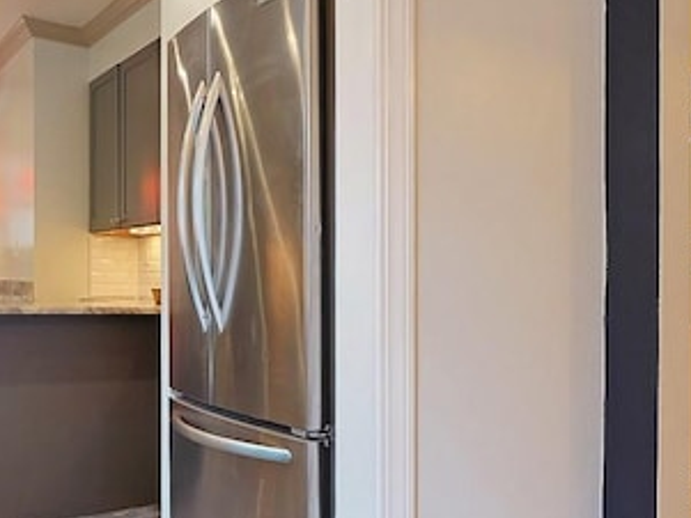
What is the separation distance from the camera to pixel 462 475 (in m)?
1.78

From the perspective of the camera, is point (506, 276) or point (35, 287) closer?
point (506, 276)

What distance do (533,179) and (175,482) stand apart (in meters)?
1.42

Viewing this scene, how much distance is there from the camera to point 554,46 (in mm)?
1987

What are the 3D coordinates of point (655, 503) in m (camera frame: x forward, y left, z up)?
(1.92, -0.80, -0.63)

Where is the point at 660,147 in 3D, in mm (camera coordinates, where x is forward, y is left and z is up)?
(1965, -818, 288)

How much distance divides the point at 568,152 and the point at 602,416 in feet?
2.37

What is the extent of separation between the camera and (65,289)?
16.6ft

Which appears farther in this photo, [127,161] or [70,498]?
[127,161]

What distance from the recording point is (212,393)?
213 centimetres

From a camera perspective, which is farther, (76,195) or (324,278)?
(76,195)

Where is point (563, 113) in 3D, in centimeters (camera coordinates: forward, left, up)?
(200, -57, 38)

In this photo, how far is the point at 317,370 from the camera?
179 centimetres

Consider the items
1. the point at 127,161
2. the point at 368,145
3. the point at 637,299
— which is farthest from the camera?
the point at 127,161

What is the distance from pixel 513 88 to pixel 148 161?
9.30 ft

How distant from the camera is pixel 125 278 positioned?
5229 mm

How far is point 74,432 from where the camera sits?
3.48 metres

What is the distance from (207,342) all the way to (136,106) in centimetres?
263

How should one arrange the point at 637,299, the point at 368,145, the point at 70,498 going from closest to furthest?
the point at 368,145 → the point at 637,299 → the point at 70,498

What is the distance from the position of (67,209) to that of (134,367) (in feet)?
6.08

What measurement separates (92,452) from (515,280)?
2412 mm

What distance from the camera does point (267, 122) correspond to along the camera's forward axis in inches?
76.0

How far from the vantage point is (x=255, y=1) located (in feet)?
6.48
